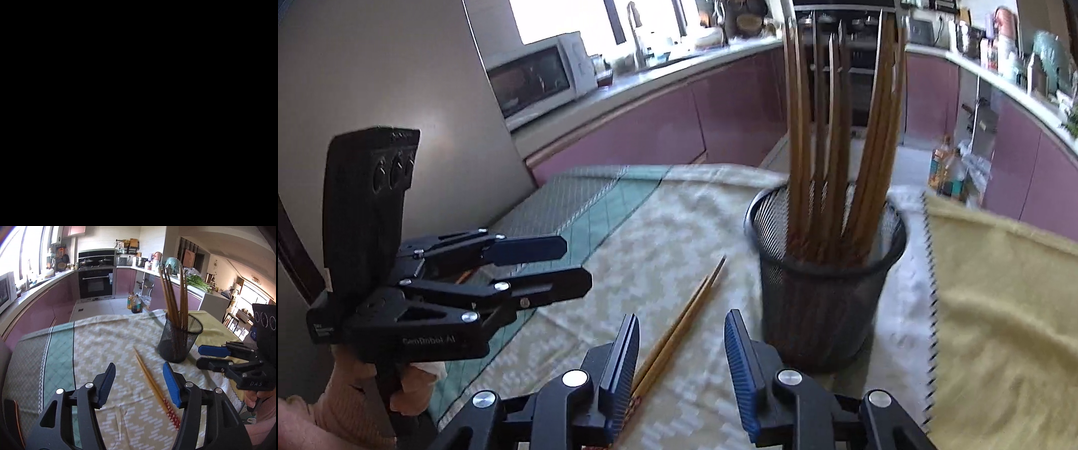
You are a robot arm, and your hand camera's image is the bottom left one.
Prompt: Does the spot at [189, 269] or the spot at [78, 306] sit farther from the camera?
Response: The spot at [78, 306]

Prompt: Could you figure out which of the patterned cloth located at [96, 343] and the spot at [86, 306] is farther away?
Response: The spot at [86, 306]

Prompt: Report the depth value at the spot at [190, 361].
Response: 0.8 ft

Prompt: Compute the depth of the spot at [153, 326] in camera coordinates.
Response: 1.1 ft

